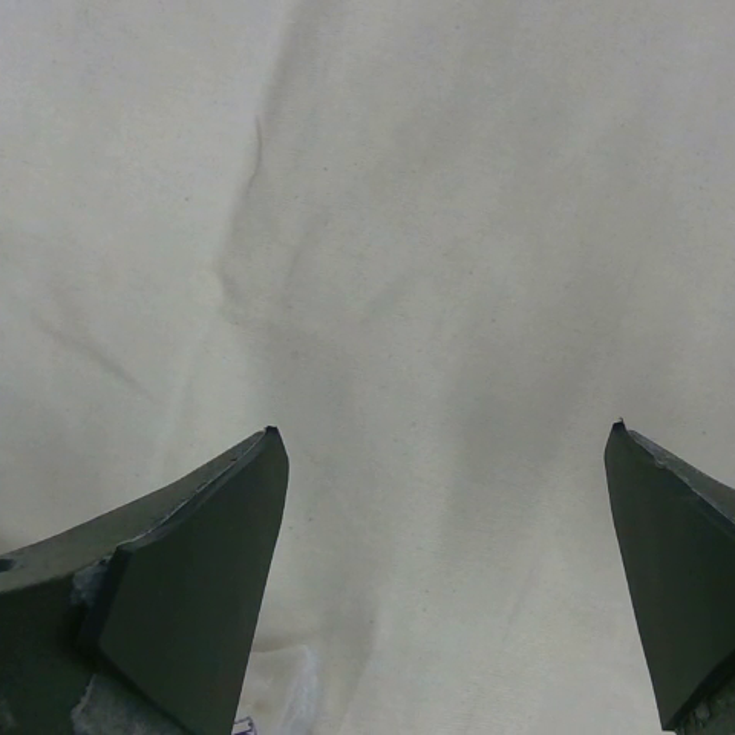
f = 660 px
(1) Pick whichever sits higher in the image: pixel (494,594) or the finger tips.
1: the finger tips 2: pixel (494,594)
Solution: 1
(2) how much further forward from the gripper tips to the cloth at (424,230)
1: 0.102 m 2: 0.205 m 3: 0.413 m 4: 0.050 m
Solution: 1
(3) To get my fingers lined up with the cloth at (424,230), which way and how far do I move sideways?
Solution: 0.008 m left.
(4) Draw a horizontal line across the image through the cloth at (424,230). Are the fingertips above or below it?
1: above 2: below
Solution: 2
